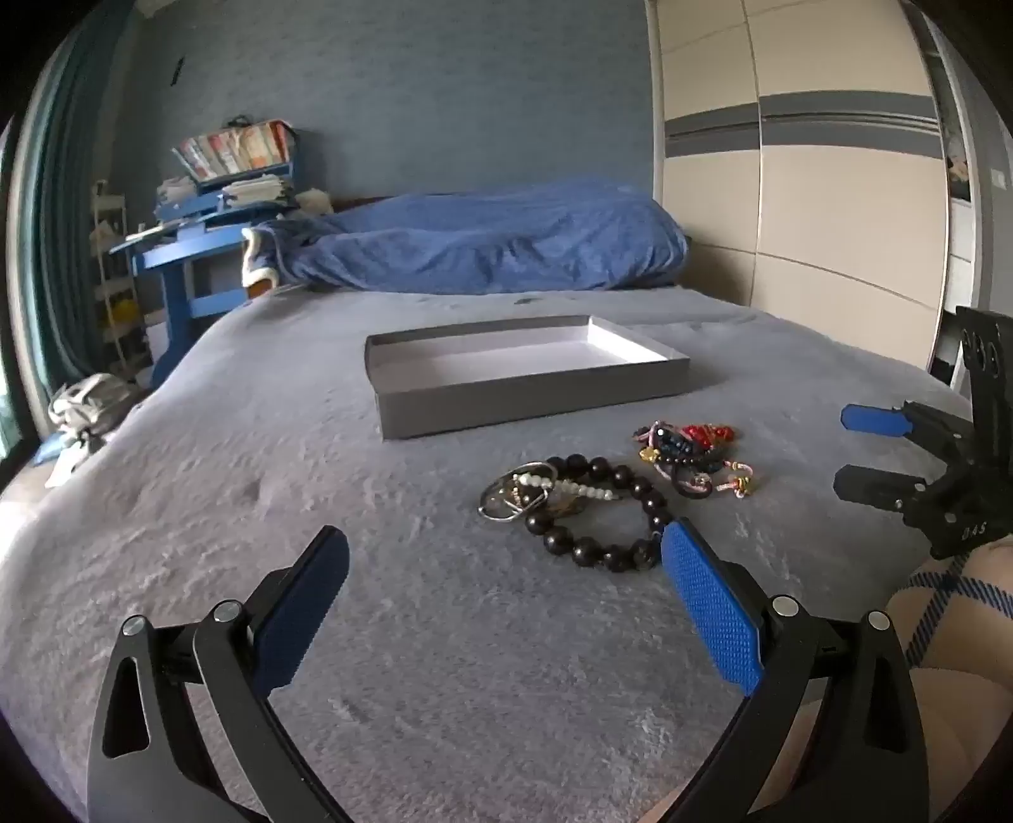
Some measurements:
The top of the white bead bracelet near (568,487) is 1.6 cm above the bed.
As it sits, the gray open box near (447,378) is 3.6 cm tall.
